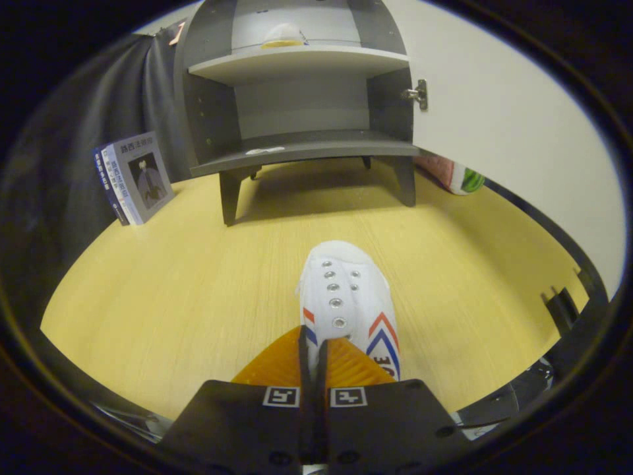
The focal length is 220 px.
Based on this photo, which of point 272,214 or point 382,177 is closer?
point 272,214

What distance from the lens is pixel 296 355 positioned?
0.106m

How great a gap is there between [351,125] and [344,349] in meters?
0.560

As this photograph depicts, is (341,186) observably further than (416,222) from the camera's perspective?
Yes

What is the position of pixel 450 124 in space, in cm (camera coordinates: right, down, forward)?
(16.5, -16.3, 19.3)

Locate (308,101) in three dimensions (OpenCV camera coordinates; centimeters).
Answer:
(-2.0, -38.9, 43.5)

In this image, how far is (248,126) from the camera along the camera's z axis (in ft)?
1.496

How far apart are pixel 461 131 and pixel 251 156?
26.8 centimetres

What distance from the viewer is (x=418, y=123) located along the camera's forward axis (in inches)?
10.03

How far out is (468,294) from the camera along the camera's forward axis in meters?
0.204

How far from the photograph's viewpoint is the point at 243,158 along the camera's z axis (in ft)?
0.850

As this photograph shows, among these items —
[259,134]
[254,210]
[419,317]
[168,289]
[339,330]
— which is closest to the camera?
[339,330]

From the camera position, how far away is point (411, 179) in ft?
1.107

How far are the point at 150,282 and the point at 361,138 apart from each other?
1.447 ft

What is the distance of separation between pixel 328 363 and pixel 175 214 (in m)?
0.465

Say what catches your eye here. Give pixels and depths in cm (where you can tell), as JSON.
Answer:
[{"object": "white shoe", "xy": [348, 300]}, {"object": "grey shoe cabinet", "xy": [297, 112], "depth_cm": 45.2}, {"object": "book", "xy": [136, 178]}, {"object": "pale wooden table", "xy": [165, 297], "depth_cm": 22.7}]

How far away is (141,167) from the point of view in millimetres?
353

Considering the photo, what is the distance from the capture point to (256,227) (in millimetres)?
336
